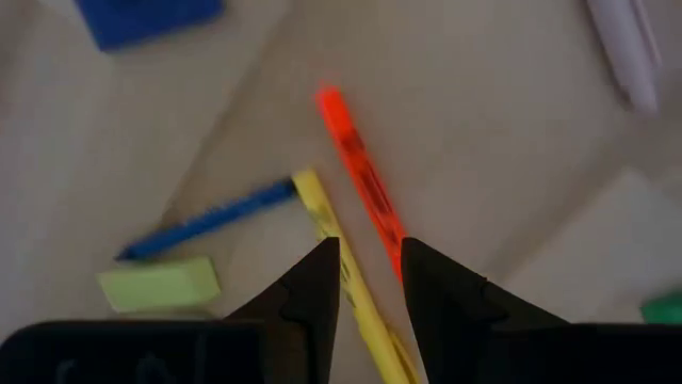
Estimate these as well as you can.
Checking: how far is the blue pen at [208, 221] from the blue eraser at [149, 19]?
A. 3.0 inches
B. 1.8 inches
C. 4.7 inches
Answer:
A
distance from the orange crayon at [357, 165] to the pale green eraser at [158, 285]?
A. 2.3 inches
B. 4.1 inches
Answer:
B
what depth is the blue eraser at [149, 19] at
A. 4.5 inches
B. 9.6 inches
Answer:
A
